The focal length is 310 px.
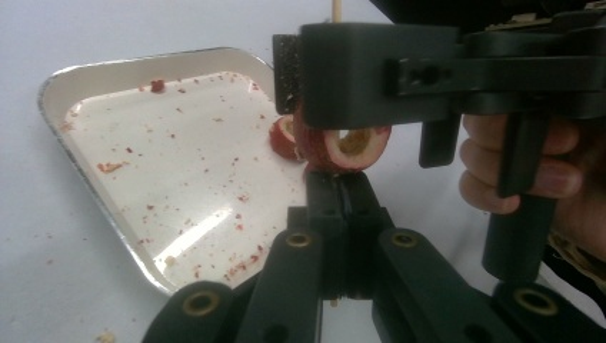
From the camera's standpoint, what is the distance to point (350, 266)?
0.08 m

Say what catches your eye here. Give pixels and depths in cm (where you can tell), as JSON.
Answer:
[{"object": "tray", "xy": [70, 92], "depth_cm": 16.8}, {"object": "fruit", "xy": [348, 146]}]

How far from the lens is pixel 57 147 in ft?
0.52

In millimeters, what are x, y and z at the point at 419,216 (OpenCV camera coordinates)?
(93, 36, 248)

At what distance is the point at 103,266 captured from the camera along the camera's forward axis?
137mm

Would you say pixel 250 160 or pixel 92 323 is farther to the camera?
pixel 250 160

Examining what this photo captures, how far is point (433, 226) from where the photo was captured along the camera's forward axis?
0.25 m

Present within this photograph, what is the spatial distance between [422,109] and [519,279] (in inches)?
4.46

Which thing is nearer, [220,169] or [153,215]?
[153,215]

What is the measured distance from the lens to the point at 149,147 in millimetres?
176

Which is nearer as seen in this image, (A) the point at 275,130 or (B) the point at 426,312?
(B) the point at 426,312

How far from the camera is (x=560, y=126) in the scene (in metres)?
0.11

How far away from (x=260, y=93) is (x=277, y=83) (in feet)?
0.52

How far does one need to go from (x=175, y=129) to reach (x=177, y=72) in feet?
0.16

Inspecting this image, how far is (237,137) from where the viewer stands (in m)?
0.21

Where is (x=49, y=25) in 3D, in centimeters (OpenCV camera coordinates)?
(-16.4, -9.5, 19.9)

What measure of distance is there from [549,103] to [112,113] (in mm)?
202

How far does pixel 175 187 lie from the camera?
17.0 cm
